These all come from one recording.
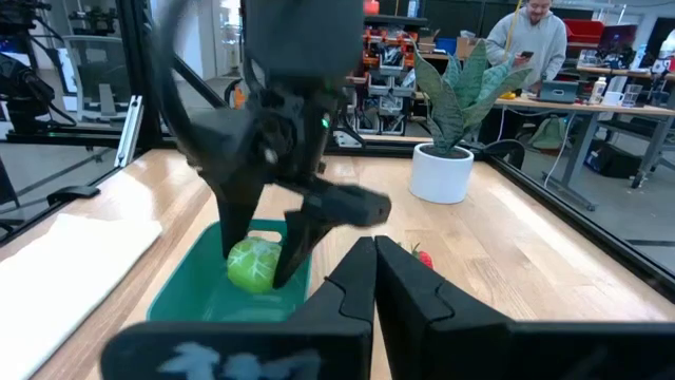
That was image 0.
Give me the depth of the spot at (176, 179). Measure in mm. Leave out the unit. 591
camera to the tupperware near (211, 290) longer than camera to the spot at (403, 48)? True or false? false
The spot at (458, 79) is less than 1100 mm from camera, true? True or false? true
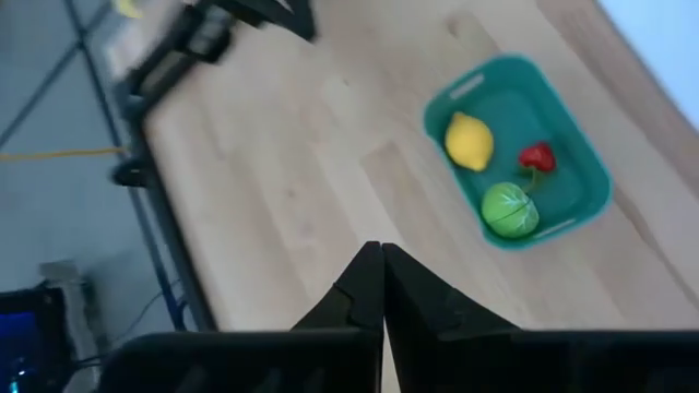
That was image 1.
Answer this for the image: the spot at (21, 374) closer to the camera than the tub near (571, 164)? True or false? false
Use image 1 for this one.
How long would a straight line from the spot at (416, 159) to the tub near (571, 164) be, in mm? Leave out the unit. 142
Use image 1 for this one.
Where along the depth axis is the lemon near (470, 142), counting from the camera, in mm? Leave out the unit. 310
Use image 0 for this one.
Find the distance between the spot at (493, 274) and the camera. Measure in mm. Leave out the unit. 394
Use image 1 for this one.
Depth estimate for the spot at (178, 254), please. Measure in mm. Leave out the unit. 515
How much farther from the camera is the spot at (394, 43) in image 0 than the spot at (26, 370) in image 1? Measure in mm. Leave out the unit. 535
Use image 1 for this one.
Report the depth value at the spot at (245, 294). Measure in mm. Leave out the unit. 474
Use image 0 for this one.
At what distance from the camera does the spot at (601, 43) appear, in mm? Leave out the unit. 3388
